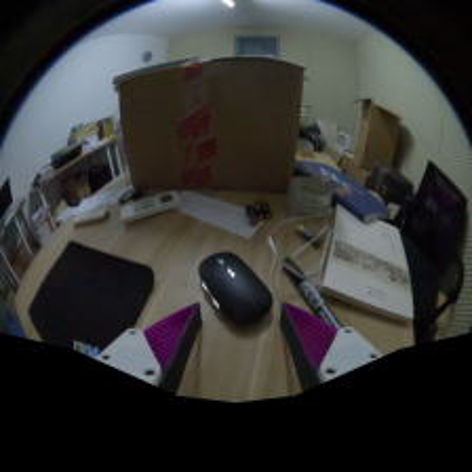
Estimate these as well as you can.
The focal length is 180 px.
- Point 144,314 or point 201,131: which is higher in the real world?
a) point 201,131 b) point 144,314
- a)
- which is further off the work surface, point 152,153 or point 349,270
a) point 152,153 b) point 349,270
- a)
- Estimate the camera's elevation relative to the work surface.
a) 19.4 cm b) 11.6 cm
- a)
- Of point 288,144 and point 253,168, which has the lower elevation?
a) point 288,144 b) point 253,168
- b)
